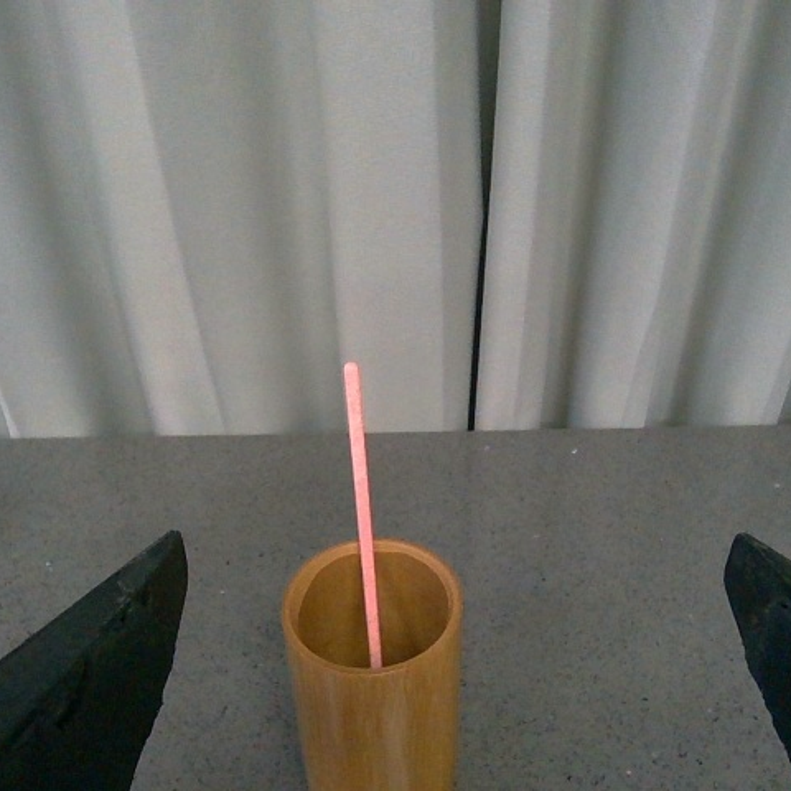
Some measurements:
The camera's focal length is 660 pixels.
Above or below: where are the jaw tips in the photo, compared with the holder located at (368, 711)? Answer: In the photo, the jaw tips are above the holder located at (368, 711).
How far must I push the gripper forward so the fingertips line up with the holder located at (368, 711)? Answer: About 9.2 cm.
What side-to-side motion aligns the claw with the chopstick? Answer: Something like 2.2 cm to the left.
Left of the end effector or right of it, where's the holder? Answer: I'd say left.
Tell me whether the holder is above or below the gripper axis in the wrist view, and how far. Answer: 17.2 cm down in the wrist view.
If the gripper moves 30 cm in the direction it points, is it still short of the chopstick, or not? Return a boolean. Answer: false
